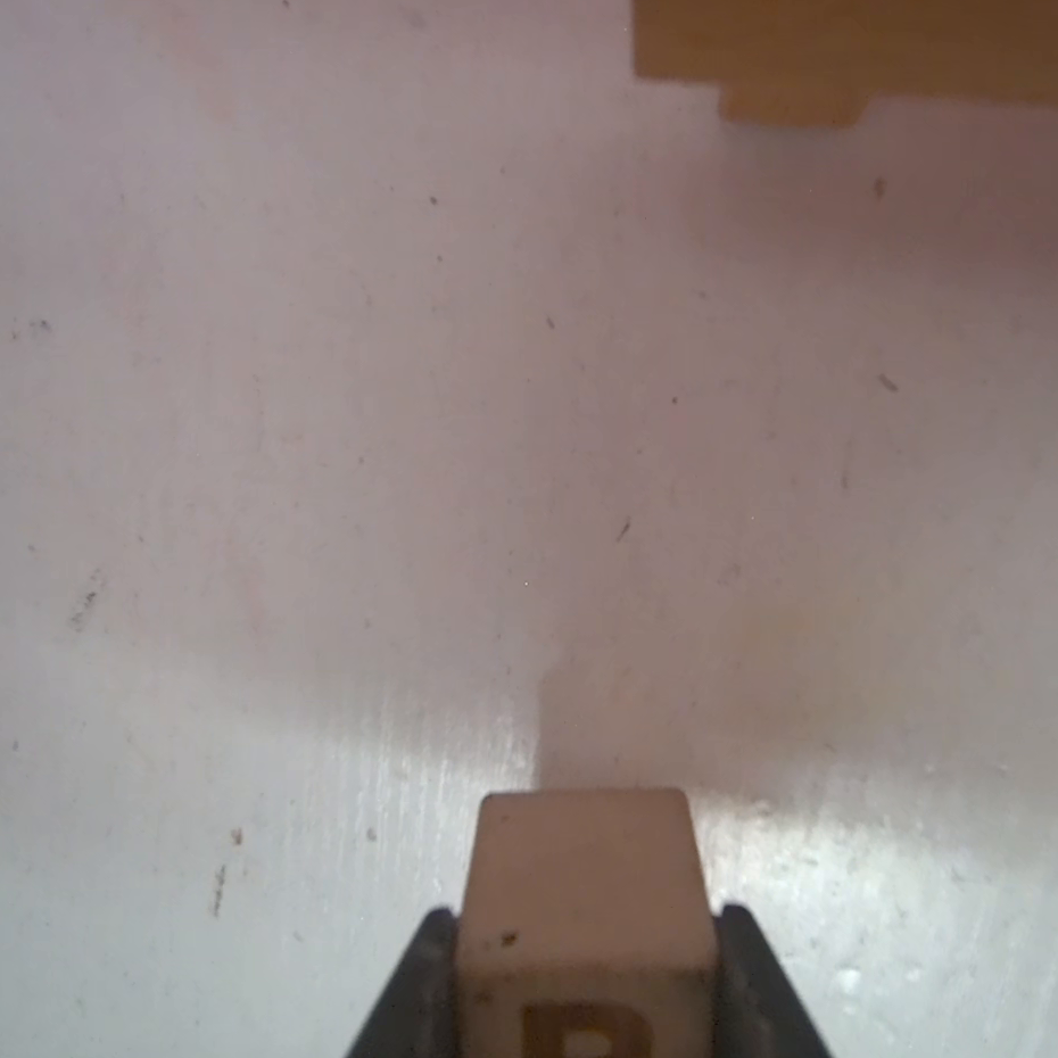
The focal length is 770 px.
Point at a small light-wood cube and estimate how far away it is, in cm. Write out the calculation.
Position in the image: (583, 963)
Edges: (456, 980), (713, 978)
Span in pixels = √((713 − 456)² + (980 − 978)²) = 257 px
Physical span ≈ 2.7 cm
Depth = focal length × physical span ÷ span in pixels = 770 × 2.7 ÷ 257 = 8.1 cm
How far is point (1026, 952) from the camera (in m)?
0.119
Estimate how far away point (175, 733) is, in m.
0.135
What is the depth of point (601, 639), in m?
0.122
